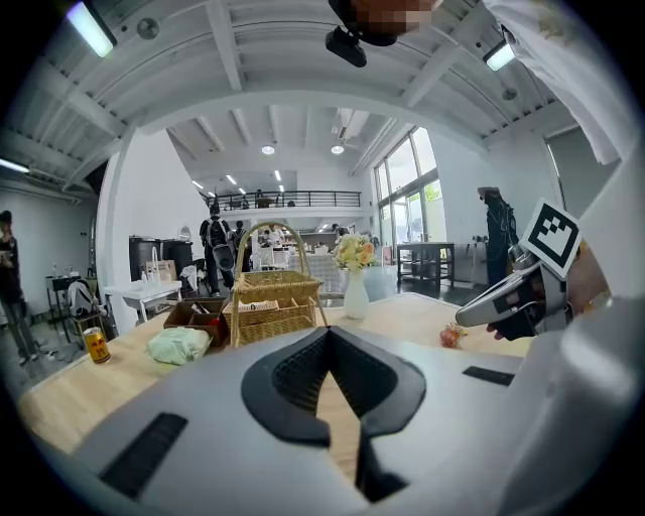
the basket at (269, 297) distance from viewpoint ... 24.4 centimeters.
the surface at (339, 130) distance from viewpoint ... 418.2 centimeters.
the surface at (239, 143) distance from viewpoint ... 470.8 centimeters.
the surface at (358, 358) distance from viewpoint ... 7.2 centimeters.
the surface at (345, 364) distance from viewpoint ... 8.2 centimeters.
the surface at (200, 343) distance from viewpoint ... 30.5 centimeters.
